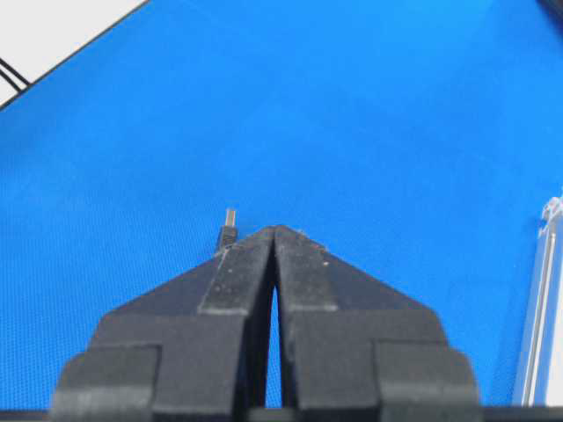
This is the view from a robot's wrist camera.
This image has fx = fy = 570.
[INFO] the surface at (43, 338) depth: 229 millimetres
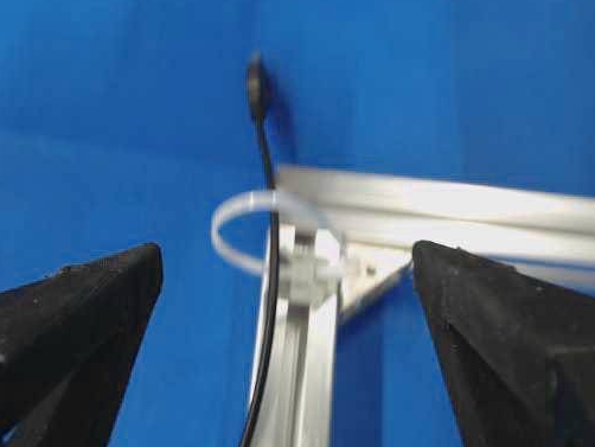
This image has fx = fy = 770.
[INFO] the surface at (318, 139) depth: 355 millimetres
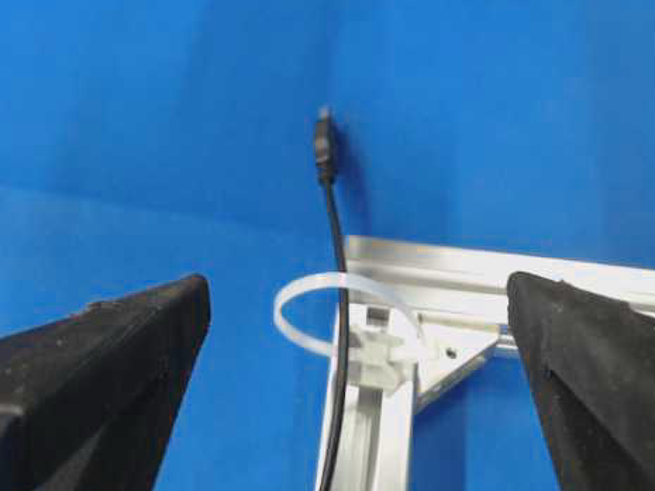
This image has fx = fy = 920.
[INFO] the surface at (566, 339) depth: 122 millimetres
